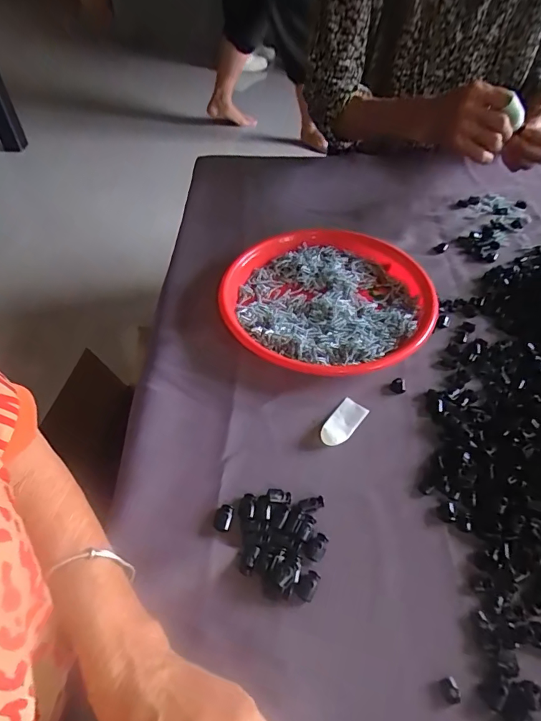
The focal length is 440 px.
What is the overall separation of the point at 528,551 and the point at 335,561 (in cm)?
14.6

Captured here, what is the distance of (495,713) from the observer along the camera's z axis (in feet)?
0.909

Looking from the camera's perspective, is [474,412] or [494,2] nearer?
[474,412]

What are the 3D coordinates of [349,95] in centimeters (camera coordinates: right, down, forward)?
(11.5, -38.7, 64.5)

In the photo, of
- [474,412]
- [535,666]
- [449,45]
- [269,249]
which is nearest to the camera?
[535,666]

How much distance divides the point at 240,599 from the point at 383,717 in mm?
115

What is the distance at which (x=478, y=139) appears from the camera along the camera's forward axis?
21.12 inches

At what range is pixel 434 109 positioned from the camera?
0.534 m

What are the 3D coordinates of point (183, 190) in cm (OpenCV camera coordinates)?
(-48.3, -94.3, 245.4)

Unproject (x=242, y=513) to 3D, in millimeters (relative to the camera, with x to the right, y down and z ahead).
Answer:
(-23, 126, 363)

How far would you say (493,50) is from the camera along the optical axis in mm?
632

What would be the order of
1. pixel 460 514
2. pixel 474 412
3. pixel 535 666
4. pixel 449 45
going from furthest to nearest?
pixel 449 45, pixel 474 412, pixel 460 514, pixel 535 666

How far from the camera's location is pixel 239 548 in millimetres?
345

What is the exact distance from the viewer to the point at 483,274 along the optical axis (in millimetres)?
552

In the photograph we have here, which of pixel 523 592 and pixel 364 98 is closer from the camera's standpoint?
pixel 523 592

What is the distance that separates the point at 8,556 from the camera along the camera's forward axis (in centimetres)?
22.7

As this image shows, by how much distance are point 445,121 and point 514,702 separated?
0.570 meters

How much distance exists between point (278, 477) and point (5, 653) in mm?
218

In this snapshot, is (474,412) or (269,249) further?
(269,249)

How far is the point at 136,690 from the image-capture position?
237 millimetres

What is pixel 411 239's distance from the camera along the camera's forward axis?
1.970ft

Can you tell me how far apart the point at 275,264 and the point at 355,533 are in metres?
0.341

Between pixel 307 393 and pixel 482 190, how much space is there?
463mm
